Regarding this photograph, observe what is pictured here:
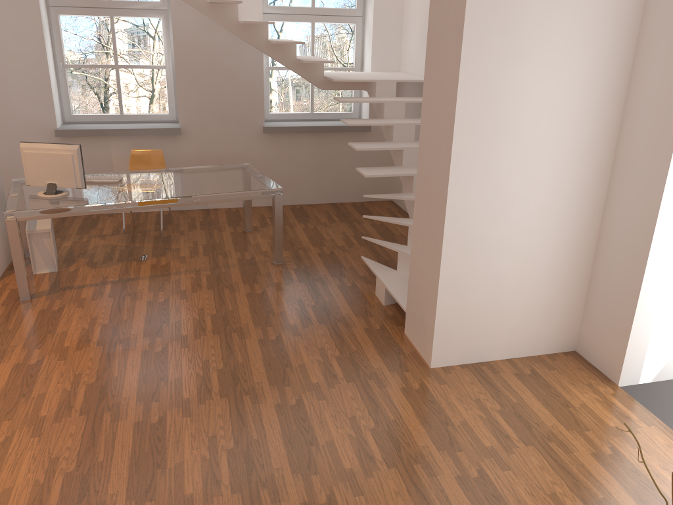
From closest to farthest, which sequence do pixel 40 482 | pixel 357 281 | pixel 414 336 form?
pixel 40 482
pixel 414 336
pixel 357 281

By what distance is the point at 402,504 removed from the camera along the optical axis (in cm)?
279

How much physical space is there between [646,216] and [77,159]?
13.9ft

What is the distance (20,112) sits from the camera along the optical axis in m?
6.29

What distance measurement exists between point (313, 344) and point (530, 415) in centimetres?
153

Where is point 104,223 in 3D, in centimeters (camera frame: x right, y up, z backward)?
(-261, 32, -654)

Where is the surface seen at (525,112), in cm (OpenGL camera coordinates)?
(111, 82, -342)

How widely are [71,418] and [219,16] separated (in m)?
4.16

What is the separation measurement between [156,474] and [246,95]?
4.88 meters

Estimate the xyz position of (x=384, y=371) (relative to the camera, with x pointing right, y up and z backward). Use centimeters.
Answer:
(32, -79, -387)

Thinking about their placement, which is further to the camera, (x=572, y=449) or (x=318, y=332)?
(x=318, y=332)

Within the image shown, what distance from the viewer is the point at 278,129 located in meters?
6.97

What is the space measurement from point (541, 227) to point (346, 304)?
1732 millimetres

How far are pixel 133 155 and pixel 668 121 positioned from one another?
201 inches

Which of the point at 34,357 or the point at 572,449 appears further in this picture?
the point at 34,357

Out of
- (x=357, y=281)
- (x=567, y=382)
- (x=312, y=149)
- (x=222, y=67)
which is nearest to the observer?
(x=567, y=382)

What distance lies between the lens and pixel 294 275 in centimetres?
533

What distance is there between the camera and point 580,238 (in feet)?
12.6

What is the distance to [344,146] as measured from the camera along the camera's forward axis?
7.33m

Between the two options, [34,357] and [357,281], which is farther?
[357,281]

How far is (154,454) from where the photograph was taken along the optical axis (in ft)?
10.1

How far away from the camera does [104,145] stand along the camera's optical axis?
6.62 m

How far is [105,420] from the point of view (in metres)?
3.32
